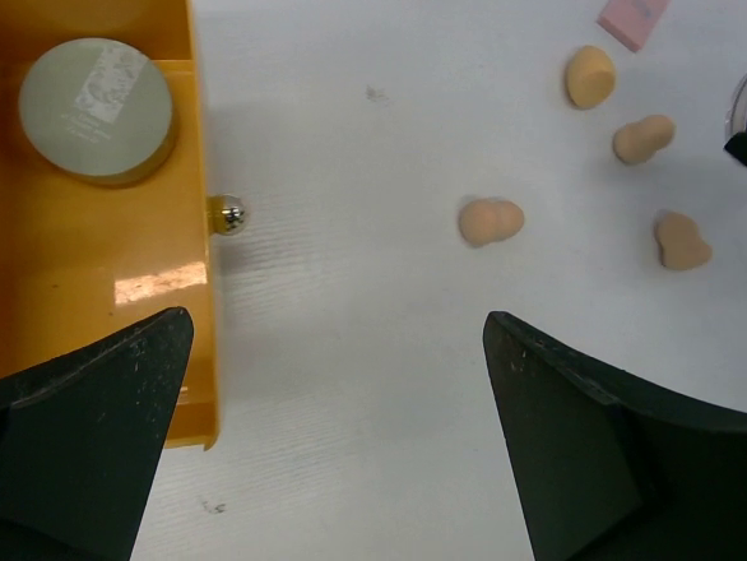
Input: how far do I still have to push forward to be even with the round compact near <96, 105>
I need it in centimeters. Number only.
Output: 14.8
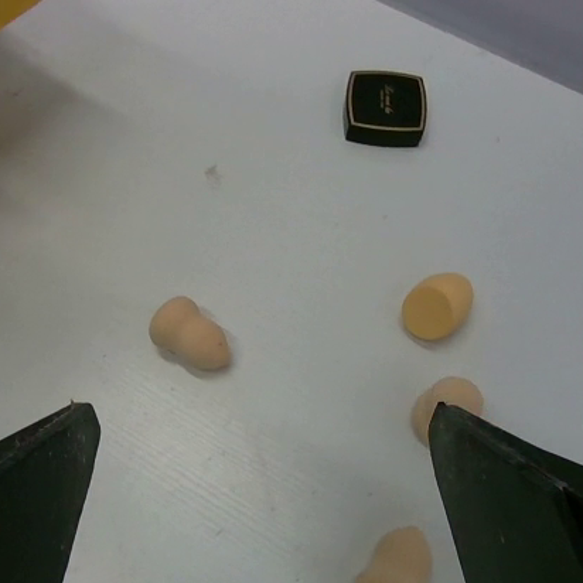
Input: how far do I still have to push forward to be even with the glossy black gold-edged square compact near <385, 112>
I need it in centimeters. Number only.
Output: 35.2
